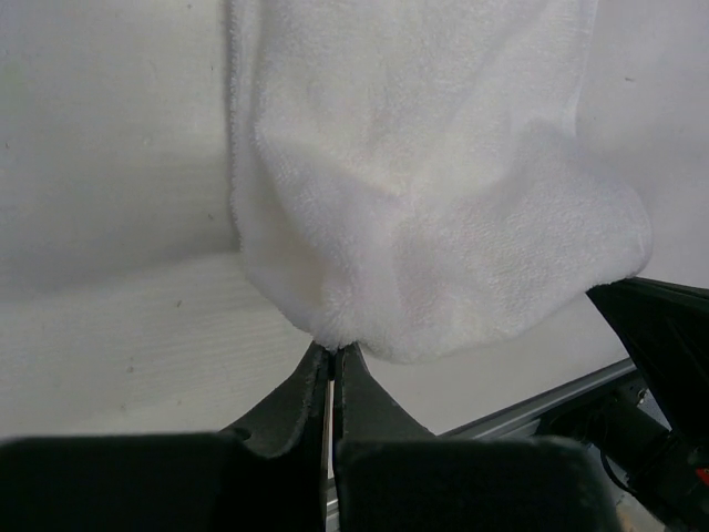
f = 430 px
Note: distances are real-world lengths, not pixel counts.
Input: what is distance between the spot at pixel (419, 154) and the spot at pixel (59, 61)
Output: Somewhere around 130 millimetres.
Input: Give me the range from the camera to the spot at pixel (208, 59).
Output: Somewhere near 141 millimetres.
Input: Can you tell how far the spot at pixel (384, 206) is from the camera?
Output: Roughly 182 millimetres from the viewpoint.
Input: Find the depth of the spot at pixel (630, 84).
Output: The spot at pixel (630, 84) sits about 256 millimetres away.
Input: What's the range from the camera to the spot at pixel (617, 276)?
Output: Estimated at 200 millimetres.
